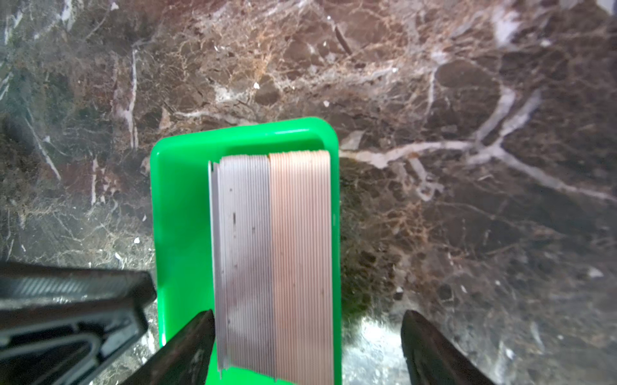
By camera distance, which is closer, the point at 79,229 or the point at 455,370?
the point at 455,370

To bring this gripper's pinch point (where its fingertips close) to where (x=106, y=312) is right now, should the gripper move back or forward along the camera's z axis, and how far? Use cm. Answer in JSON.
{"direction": "back", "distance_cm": 1.9}

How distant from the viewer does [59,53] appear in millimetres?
198

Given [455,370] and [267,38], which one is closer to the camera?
[455,370]

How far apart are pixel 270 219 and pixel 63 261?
10.55 inches

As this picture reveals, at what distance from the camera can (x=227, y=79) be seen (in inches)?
5.44

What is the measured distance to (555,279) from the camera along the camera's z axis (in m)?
0.089

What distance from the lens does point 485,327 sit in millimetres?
98

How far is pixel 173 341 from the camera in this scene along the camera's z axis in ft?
0.240

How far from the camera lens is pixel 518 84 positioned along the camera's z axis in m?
0.090

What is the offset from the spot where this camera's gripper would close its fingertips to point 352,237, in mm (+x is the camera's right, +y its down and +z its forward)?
(26, -31, 22)

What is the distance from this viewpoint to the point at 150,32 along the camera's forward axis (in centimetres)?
15.9

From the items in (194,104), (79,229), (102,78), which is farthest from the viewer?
(79,229)

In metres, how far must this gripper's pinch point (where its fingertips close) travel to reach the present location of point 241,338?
0.026

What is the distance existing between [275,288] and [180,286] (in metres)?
0.064

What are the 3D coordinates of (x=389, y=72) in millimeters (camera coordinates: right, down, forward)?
(41, -59, 106)

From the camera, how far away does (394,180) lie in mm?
108

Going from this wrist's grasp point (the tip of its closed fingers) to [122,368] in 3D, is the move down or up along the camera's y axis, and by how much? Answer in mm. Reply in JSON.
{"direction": "down", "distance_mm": 90}

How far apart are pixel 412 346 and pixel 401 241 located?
43 millimetres

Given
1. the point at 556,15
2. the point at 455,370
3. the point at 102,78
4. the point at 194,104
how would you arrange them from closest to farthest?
the point at 455,370 → the point at 556,15 → the point at 194,104 → the point at 102,78

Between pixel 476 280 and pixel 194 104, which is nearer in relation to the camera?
pixel 476 280

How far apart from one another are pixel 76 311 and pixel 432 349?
118 mm

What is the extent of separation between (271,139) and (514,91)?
10.4 centimetres

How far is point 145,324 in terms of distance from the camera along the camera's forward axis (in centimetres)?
8.3

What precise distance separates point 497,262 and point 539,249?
0.051 ft

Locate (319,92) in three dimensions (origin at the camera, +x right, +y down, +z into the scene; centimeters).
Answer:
(0.7, -5.5, 11.8)

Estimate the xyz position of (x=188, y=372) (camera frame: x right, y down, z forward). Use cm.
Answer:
(-4.1, 5.6, 7.5)
